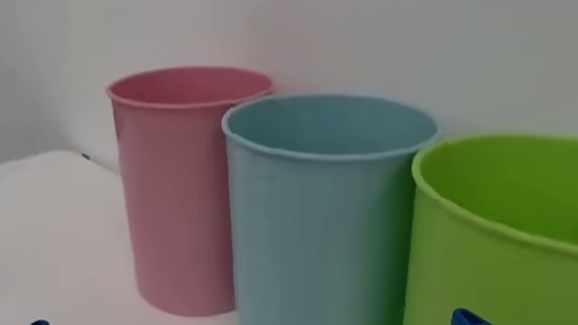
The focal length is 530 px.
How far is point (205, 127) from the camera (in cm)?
45.0
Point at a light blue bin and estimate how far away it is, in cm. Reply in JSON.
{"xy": [322, 213], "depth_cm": 35.1}
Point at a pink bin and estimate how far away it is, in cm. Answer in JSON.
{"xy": [172, 142], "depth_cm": 45.6}
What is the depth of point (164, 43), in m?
0.689
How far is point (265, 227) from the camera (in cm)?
37.6
